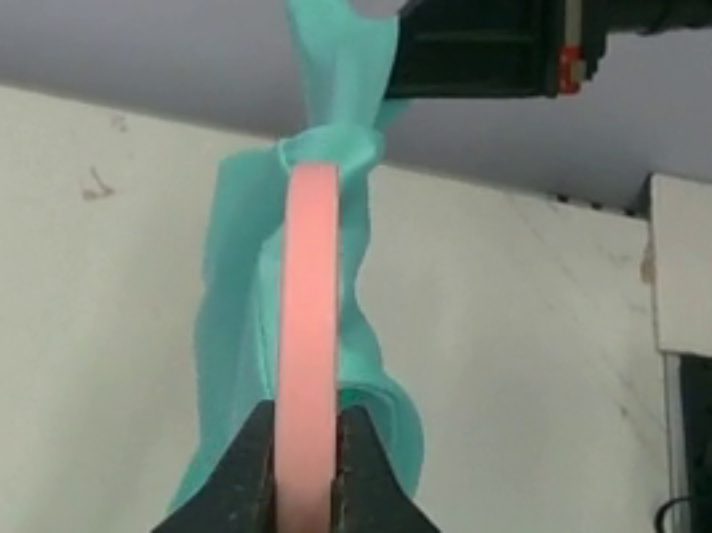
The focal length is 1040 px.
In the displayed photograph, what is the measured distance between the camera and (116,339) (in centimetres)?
71.7

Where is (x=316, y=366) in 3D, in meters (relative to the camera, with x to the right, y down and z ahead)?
(-0.004, 0.011, 0.114)

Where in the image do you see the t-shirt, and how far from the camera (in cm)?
[350,94], 41.1 cm

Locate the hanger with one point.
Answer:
(313, 323)

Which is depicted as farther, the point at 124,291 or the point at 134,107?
the point at 134,107

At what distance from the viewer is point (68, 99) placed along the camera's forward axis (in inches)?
35.00

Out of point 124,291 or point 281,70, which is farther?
point 281,70

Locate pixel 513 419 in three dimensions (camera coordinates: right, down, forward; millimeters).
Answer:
(109, 106, 717)

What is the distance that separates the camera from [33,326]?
714 millimetres

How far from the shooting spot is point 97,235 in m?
0.780

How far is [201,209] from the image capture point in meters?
0.815

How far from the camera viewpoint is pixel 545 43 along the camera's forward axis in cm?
42.9

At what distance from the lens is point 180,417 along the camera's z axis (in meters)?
0.682

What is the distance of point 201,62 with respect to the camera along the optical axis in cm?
89.4

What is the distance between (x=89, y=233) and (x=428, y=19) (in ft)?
1.390

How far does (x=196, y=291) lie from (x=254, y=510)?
0.671m

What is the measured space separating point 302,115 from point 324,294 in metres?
0.812

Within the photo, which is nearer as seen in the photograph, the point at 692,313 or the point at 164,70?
the point at 692,313

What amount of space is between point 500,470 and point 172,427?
0.218 metres
